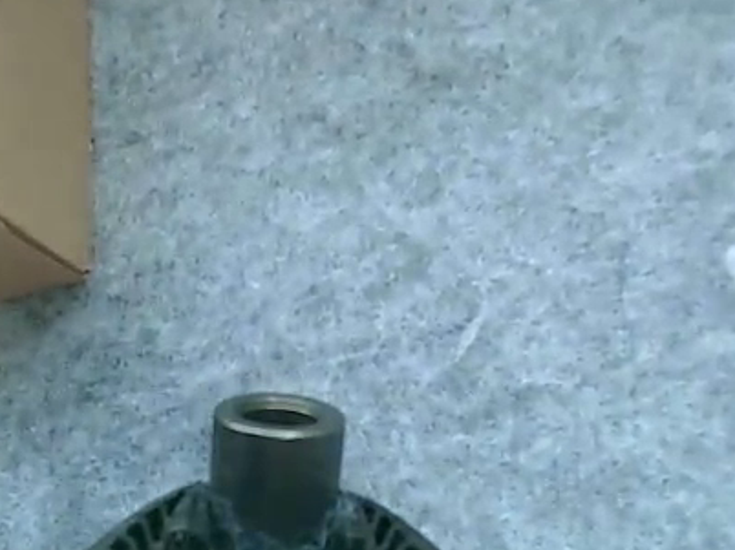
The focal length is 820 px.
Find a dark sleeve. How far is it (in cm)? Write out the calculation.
Position in the image: (280, 461)
Edge pixels: (211, 462), (338, 474)
Apparent size = sqrt((338 - 211)^2 + (474 - 462)^2) = 128 px
True size ≈ 1.7 cm
Distance = focal length * true size / apparent size = 820 * 1.7 / 128 = 10.9 cm
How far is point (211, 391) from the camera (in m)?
0.19
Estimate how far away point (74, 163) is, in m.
0.21
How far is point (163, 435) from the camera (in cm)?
19.1
